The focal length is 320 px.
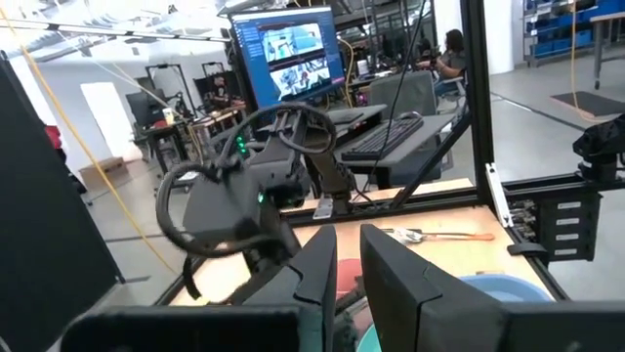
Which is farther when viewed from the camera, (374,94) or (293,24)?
(374,94)

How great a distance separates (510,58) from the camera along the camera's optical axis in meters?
6.02

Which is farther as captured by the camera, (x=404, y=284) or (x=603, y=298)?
(x=603, y=298)

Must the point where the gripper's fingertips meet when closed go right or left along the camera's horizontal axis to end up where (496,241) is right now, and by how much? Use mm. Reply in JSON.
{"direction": "right", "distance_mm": 362}

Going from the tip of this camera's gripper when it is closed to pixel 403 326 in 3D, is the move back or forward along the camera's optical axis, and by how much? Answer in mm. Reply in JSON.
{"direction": "back", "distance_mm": 41}

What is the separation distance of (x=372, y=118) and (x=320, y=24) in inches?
22.18

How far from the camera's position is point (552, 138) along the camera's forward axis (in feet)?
10.49

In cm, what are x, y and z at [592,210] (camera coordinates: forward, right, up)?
(72.7, 64.4, -7.2)

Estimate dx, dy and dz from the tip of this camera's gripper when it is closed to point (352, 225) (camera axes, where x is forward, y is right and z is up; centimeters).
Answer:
(73.7, 8.8, -10.3)

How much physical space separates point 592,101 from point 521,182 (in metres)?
4.37

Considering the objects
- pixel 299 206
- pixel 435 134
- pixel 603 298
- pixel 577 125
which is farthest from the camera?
pixel 577 125

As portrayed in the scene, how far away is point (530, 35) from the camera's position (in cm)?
578.3

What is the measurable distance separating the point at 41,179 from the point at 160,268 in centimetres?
114.2

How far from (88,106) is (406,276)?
250.85 inches

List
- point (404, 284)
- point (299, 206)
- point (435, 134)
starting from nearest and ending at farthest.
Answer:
point (404, 284)
point (299, 206)
point (435, 134)

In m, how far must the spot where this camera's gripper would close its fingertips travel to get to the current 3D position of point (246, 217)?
0.15

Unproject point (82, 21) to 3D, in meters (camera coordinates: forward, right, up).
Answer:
(4.517, -3.367, 2.292)

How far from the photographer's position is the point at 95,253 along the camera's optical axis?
252.0cm

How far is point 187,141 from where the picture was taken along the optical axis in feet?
15.97

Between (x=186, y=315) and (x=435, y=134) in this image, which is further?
(x=435, y=134)

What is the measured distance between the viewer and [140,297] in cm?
242.8

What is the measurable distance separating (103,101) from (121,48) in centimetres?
92.1

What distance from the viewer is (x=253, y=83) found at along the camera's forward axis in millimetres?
1286

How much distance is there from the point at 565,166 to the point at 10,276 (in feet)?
13.14

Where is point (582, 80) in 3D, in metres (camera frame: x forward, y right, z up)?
(4.765, 4.076, 1.509)

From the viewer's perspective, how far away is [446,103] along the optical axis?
4321 mm

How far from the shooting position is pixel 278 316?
3.5cm
